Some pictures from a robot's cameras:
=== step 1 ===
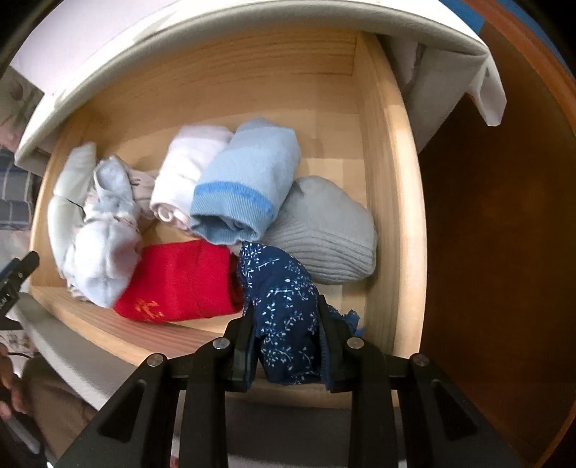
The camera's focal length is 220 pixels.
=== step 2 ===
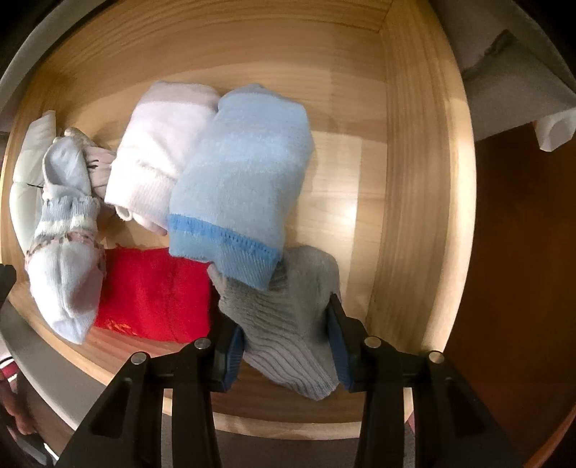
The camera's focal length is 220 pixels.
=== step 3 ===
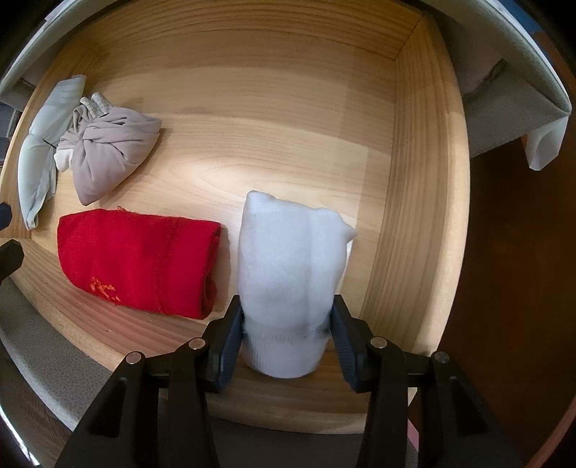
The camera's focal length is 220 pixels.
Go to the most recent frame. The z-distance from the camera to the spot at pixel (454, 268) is 7.5 centimetres.
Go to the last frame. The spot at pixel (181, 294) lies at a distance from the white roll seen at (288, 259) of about 6.6 centimetres.
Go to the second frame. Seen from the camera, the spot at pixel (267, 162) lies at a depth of 9.9 centimetres.
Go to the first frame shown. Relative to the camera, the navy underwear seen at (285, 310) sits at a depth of 8.3 centimetres.
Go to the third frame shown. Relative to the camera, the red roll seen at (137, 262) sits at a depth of 11.0 centimetres.
